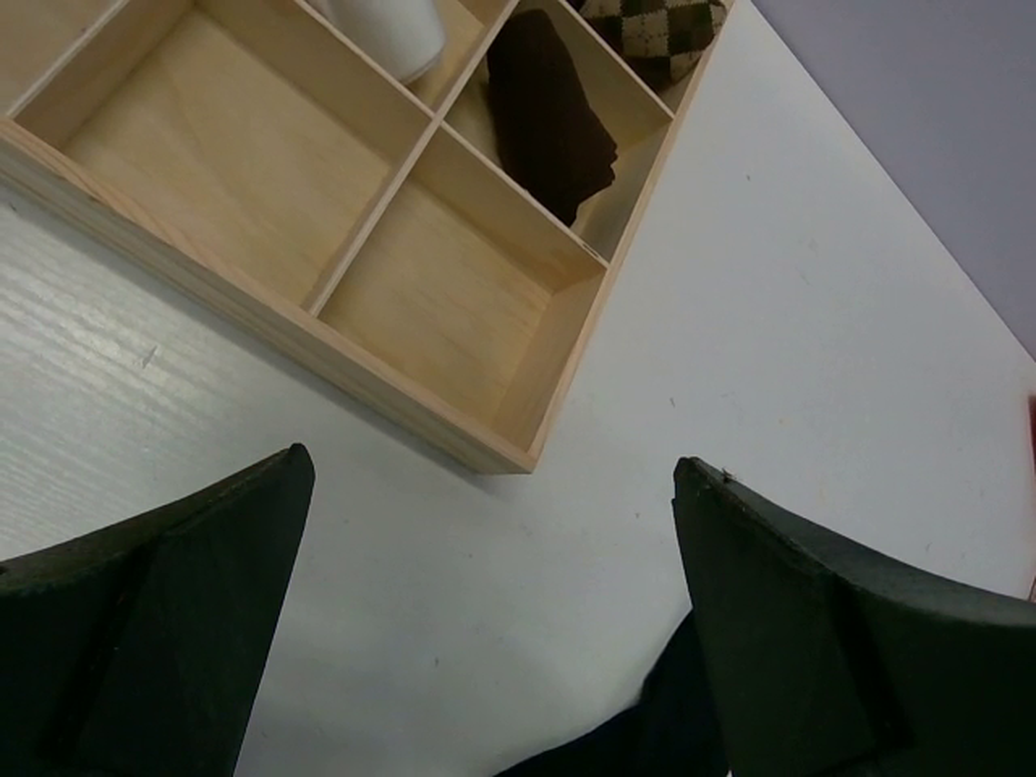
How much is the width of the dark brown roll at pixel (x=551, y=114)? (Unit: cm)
Best guess: 5.1 centimetres.
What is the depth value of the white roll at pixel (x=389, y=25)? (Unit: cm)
About 27.7 centimetres from the camera.
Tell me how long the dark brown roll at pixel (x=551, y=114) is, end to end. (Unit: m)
It measures roughly 0.089 metres.
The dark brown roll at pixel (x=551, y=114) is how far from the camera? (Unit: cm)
The depth is 31.0 centimetres.
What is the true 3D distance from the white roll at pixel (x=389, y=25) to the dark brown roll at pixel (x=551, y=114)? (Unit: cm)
I'd say 8.4 centimetres.
